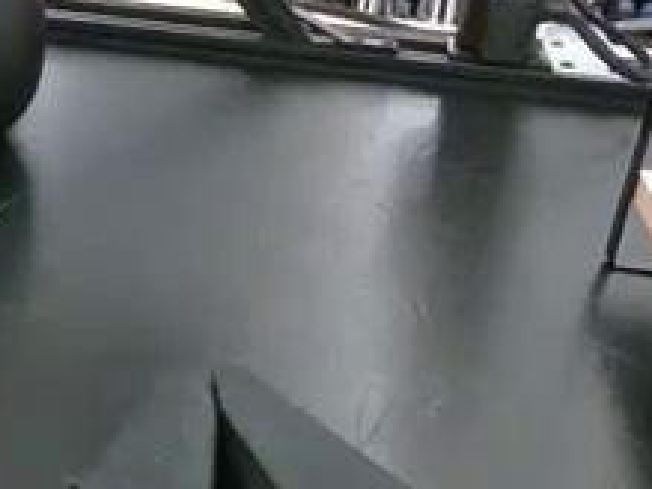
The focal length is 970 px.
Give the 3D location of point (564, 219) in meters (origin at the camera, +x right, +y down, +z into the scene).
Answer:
(0.106, -0.012, 0.484)

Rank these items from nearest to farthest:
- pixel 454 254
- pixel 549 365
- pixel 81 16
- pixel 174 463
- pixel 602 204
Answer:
pixel 174 463 → pixel 549 365 → pixel 454 254 → pixel 602 204 → pixel 81 16

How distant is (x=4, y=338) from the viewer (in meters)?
0.332

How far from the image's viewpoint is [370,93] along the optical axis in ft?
2.019

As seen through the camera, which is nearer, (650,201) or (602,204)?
(650,201)

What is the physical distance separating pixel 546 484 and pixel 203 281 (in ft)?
0.484

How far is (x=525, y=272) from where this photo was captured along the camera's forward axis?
1.416 feet

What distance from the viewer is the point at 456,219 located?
469 mm

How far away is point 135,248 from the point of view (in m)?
0.404

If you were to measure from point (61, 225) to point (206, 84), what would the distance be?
212 millimetres

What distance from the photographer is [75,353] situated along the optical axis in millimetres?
332

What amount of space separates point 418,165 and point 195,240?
0.152 metres

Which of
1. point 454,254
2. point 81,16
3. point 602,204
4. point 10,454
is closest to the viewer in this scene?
point 10,454

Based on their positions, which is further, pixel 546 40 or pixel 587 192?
pixel 546 40

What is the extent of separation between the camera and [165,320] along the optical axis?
0.358 m

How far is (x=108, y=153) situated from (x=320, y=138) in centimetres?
12.0

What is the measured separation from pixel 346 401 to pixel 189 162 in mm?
201

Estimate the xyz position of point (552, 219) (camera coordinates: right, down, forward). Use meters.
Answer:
(0.101, -0.012, 0.482)

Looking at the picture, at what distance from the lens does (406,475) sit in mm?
302

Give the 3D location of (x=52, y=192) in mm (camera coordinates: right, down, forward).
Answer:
(-128, -24, 440)

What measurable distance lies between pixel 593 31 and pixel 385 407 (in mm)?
420

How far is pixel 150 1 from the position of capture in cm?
69.8

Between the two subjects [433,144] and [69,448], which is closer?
[69,448]
